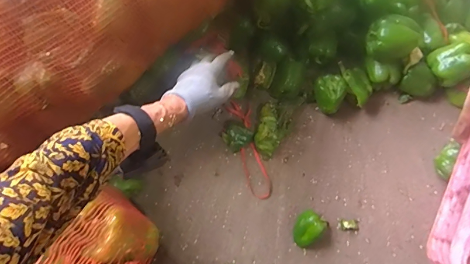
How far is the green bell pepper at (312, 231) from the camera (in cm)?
72.8
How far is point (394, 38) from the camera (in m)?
0.691
